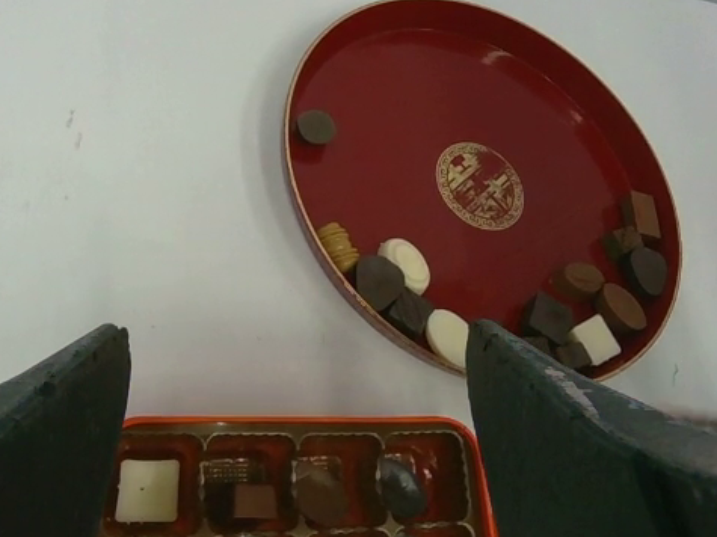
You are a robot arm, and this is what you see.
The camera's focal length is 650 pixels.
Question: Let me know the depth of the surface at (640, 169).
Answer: 20.4 inches

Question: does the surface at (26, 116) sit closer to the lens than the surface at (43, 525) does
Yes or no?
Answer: No

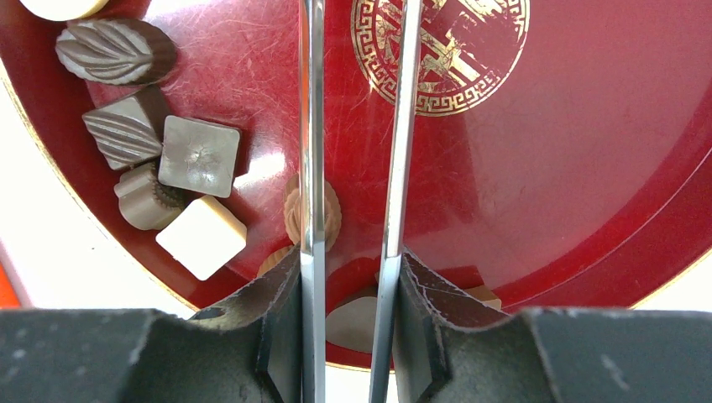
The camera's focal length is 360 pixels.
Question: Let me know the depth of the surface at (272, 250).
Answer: 6.6 inches

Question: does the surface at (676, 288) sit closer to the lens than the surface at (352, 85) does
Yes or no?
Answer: No

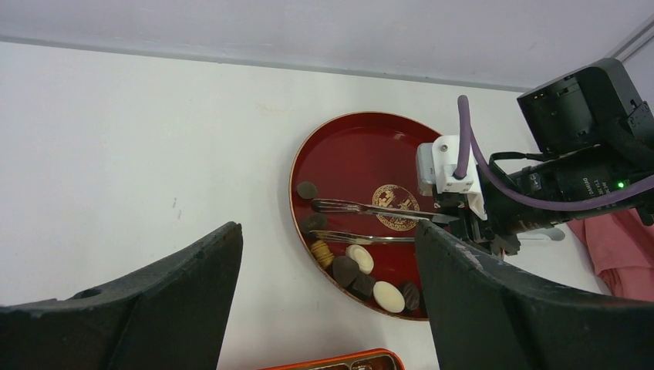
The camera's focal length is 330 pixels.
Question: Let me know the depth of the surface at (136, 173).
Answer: 15.1 inches

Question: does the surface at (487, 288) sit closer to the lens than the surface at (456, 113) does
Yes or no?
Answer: Yes

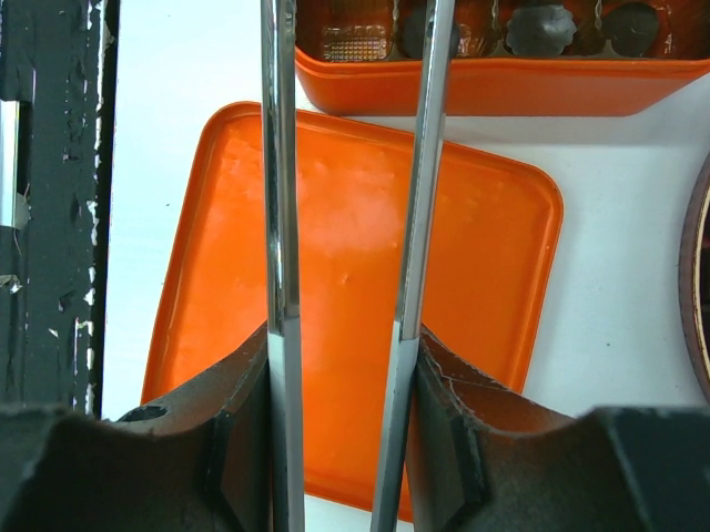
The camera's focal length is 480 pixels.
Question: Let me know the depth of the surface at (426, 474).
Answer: 3.6 inches

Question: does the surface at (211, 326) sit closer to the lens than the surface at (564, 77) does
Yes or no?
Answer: No

